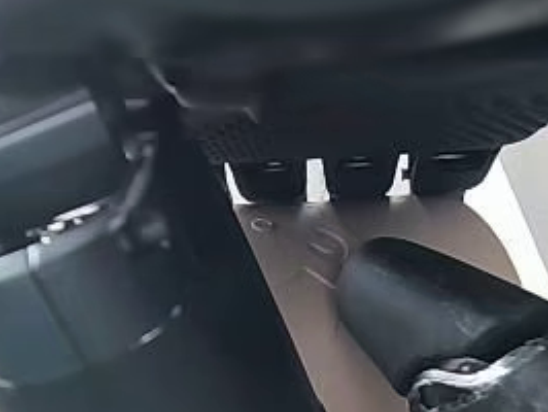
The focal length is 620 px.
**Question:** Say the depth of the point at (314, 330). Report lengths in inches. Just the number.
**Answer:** 4

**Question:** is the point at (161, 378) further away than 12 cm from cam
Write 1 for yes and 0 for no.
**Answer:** 0

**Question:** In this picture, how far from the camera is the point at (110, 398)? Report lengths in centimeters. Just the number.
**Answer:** 6

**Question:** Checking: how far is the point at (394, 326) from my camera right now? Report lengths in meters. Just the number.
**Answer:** 0.10

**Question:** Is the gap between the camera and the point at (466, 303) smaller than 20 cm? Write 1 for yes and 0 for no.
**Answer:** 1

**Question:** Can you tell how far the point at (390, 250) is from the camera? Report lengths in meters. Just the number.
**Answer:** 0.11

